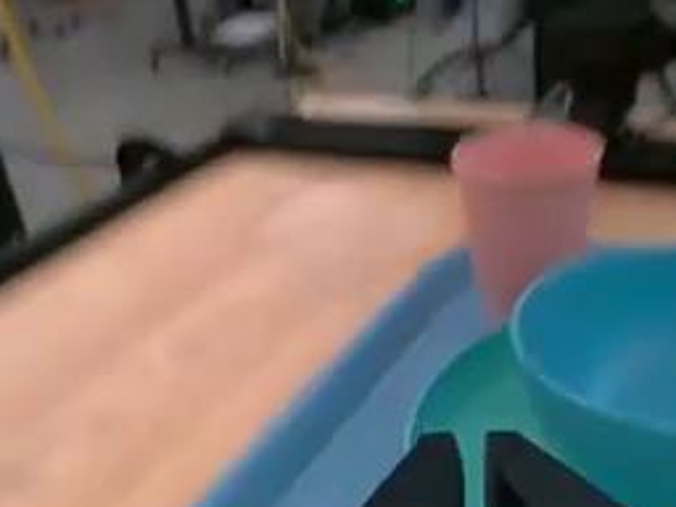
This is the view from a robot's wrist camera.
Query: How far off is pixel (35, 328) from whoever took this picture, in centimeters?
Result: 60.0 cm
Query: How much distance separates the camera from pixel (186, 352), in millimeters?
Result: 544 mm
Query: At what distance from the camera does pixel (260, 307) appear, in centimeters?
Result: 58.6 cm
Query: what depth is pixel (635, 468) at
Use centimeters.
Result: 29.9 cm
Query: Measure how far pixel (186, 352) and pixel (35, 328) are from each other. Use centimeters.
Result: 12.7 cm
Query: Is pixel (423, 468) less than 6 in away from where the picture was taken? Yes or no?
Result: yes
